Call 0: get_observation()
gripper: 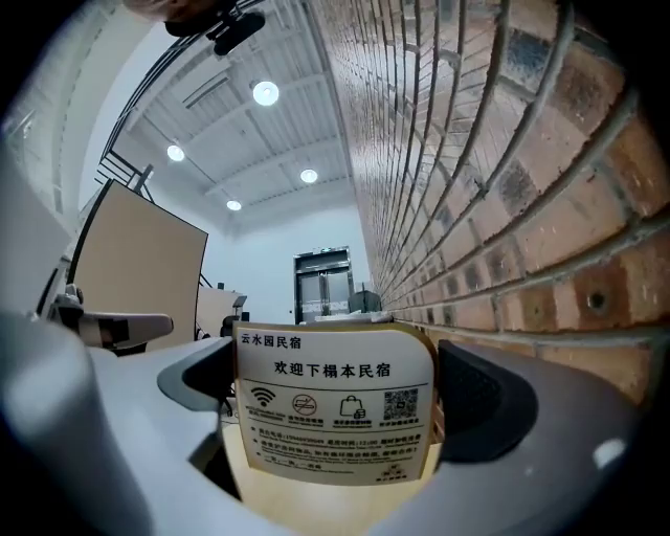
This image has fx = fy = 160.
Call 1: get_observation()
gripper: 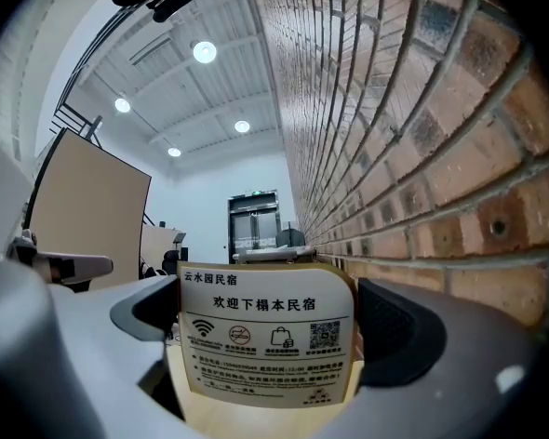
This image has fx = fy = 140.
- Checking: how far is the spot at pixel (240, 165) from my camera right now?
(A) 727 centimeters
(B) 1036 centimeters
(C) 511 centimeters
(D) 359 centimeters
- C
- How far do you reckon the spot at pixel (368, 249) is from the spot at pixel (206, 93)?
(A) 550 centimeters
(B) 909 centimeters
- A
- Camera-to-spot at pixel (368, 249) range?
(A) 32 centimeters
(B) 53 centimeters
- A
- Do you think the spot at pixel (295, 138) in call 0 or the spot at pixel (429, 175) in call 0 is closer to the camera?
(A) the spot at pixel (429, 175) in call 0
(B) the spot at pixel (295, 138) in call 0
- A
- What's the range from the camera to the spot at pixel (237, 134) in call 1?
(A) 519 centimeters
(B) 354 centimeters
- A
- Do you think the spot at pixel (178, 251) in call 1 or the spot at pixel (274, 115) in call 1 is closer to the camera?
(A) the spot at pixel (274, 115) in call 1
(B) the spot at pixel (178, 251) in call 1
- B
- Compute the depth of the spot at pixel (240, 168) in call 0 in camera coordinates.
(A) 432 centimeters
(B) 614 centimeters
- A
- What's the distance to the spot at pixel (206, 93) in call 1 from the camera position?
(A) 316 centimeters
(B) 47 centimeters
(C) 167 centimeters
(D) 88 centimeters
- A
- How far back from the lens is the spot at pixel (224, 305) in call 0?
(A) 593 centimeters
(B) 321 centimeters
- B
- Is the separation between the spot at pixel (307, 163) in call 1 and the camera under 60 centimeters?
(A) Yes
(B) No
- B
